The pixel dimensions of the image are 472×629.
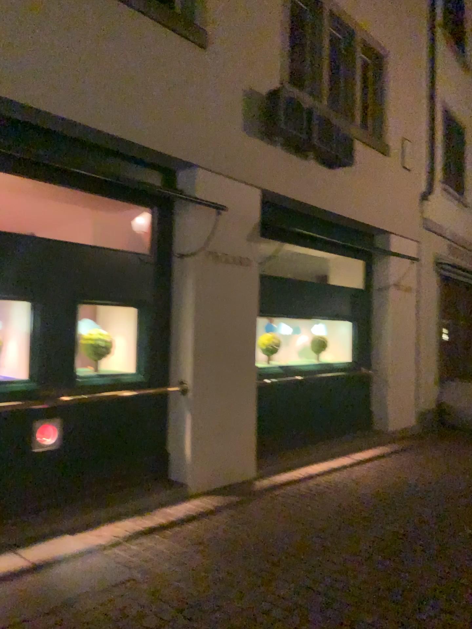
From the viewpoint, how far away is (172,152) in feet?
15.5

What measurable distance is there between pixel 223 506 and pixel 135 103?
3569 mm

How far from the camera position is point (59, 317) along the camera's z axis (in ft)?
14.0

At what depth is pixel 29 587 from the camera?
3.06 metres

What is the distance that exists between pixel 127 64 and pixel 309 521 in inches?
162

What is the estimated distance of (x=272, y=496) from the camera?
16.3 ft

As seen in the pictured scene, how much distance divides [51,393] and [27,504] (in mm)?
843

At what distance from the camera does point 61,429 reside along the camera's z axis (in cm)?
430

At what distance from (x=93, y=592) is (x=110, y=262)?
2.64 meters

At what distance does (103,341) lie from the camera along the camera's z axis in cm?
472

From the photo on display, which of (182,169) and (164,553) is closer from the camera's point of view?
(164,553)

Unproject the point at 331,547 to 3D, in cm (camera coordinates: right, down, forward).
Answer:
(72, 179, 390)

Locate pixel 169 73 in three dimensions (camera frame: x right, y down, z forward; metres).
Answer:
(-0.59, -2.12, 4.76)

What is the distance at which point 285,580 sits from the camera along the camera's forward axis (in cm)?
338

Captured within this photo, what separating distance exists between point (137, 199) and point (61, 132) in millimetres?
893

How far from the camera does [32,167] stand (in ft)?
13.3

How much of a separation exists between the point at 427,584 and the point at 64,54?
14.8 ft

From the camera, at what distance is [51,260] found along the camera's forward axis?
4.22 metres

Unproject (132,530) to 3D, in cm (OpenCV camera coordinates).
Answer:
(-77, 168, 396)
